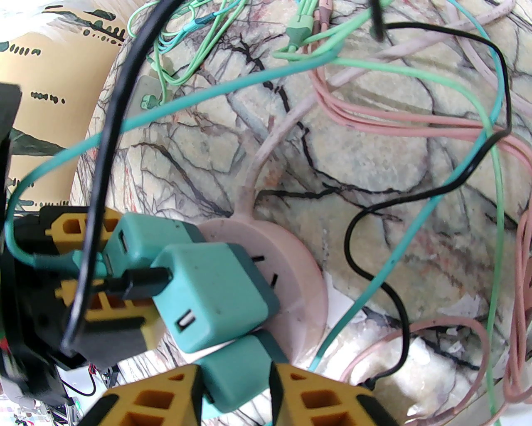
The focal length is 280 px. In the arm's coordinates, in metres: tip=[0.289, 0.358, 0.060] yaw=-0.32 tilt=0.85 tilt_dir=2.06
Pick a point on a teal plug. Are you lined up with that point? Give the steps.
Teal plug: at (235, 366)
Going straight down, the gripper lands at: (292, 329)
Gap right in the image ≈ -0.004 m
Gap up in the image ≈ -0.006 m
Image right, in the arm's axes = (cos(yaw), sin(yaw)) = (cos(-0.32), sin(-0.32)) = (0.949, -0.315)
Image up, in the arm's axes = (-sin(yaw), cos(yaw)) = (0.315, 0.949)
Move = gap right × image right + gap up × image up = -0.004 × (0.949, -0.315) + (-0.006) × (0.315, 0.949) = (-0.006, -0.004) m
Target = tip + move = (0.289, 0.358) + (-0.006, -0.004) = (0.283, 0.354) m
Length of the move = √((-0.006)² + (-0.004)²) = 0.007 m
Lined up (within 0.02 m)? 0.007 < 0.02, so yes
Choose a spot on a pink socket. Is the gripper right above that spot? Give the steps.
Pink socket: at (299, 291)
Going straight down, the gripper lands at: (292, 329)
Gap right in the image ≈ 0.002 m
Gap up in the image ≈ 0.019 m
Image right, in the arm's axes = (cos(yaw), sin(yaw)) = (cos(-0.32), sin(-0.32)) = (0.949, -0.315)
Image up, in the arm's axes = (-sin(yaw), cos(yaw)) = (0.315, 0.949)
Move = gap right × image right + gap up × image up = 0.002 × (0.949, -0.315) + 0.019 × (0.315, 0.949) = (0.008, 0.017) m
Target = tip + move = (0.289, 0.358) + (0.008, 0.017) = (0.297, 0.375) m
Length of the move = √(0.008² + 0.017²) = 0.019 m
Lined up (within 0.02 m)? 0.019 < 0.02, so yes
